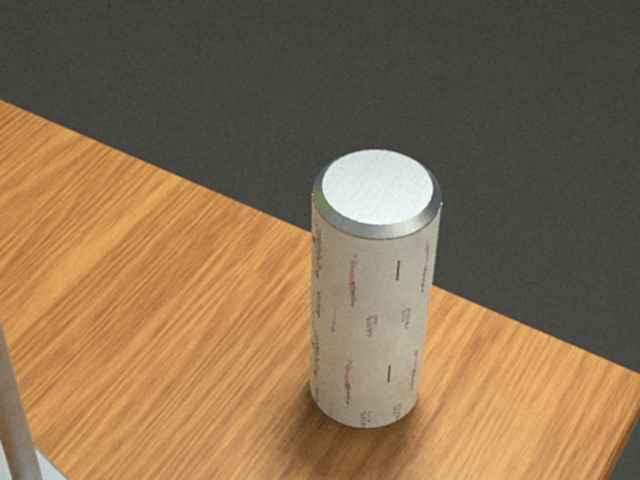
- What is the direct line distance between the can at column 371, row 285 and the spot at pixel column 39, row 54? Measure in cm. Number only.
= 156.1
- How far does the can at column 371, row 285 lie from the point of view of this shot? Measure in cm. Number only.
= 49.0
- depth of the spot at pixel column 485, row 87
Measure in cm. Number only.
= 189.5
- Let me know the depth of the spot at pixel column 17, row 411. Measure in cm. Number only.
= 48.3
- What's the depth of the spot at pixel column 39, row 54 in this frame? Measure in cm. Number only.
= 194.1
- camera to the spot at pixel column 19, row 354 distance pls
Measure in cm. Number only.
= 59.4
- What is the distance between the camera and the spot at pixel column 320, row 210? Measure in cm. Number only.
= 48.1
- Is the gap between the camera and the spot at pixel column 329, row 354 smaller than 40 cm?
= no
